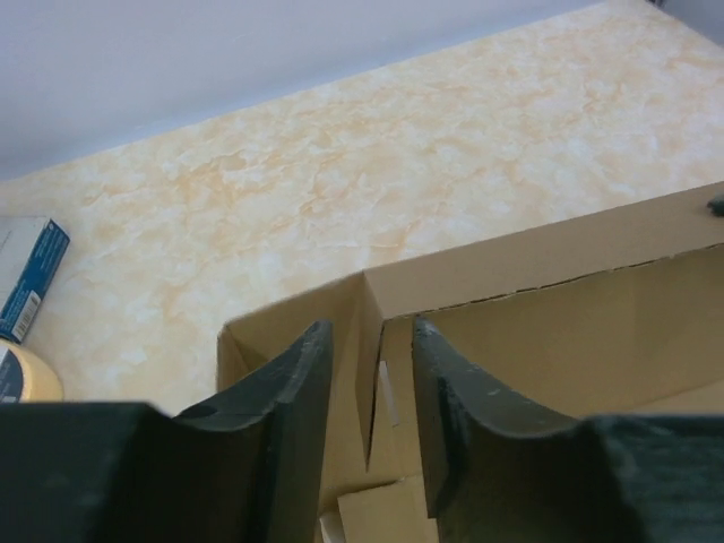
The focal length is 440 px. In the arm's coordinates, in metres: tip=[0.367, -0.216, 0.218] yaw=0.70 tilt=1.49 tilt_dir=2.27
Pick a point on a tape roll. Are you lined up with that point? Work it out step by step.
Tape roll: pixel (28, 379)
Going straight down, the gripper lands at: (373, 460)
Error right in the picture ~ -0.239 m
Error up in the picture ~ 0.043 m
Picture right, in the arm's axes = (cos(yaw), sin(yaw)) = (cos(0.70), sin(0.70)) = (0.765, 0.644)
Picture up, in the arm's axes = (-sin(yaw), cos(yaw)) = (-0.644, 0.765)
Move = error right * picture right + error up * picture up = -0.239 * (0.765, 0.644) + 0.043 * (-0.644, 0.765) = (-0.211, -0.121) m
Target = tip + move = (0.367, -0.216) + (-0.211, -0.121) = (0.156, -0.337) m
Length of the move = sqrt((-0.211)**2 + (-0.121)**2) = 0.243 m
Lined up (within 0.02 m)? 0.243 >= 0.02, so no
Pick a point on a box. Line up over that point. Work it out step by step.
Box: pixel (34, 243)
Going straight down, the gripper lands at: (373, 460)
Error right in the picture ~ -0.284 m
Error up in the picture ~ 0.159 m
Picture right, in the arm's axes = (cos(yaw), sin(yaw)) = (cos(0.70), sin(0.70)) = (0.765, 0.644)
Picture up, in the arm's axes = (-sin(yaw), cos(yaw)) = (-0.644, 0.765)
Move = error right * picture right + error up * picture up = -0.284 * (0.765, 0.644) + 0.159 * (-0.644, 0.765) = (-0.320, -0.061) m
Target = tip + move = (0.367, -0.216) + (-0.320, -0.061) = (0.047, -0.277) m
Length of the move = sqrt((-0.320)**2 + (-0.061)**2) = 0.326 m
Lined up before moving (within 0.02 m)? 0.326 >= 0.02, so no
